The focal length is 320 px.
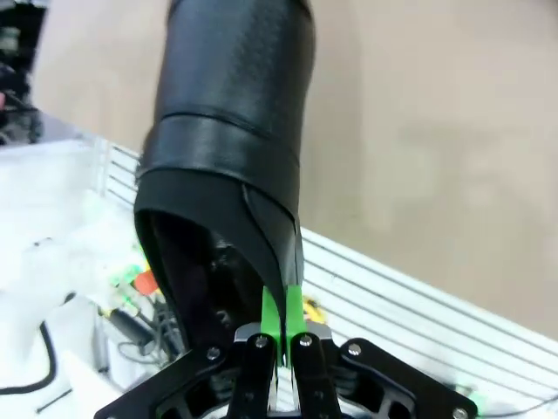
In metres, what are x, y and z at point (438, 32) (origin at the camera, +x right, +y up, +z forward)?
(0.129, 0.148, 0.202)

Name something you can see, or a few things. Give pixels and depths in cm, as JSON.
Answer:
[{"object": "shoe", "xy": [228, 131], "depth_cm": 10.4}]

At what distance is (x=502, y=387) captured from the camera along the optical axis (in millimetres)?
365

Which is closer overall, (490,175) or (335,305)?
(490,175)

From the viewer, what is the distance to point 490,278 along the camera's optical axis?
0.231m

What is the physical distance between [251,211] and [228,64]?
0.056 meters

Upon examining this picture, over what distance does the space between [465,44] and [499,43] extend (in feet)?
0.104

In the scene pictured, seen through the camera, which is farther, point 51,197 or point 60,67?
point 51,197

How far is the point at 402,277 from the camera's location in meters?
0.401

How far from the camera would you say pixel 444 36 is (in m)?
0.201

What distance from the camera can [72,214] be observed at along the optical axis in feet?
5.104

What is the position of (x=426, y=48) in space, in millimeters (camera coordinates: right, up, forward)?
(119, 135, 209)

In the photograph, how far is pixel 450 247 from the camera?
0.791 ft

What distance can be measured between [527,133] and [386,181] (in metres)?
0.131

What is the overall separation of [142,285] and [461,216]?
44.8 cm

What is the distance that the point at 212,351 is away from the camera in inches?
3.84

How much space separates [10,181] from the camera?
1.134 metres

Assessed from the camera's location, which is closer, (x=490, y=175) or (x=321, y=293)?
(x=490, y=175)
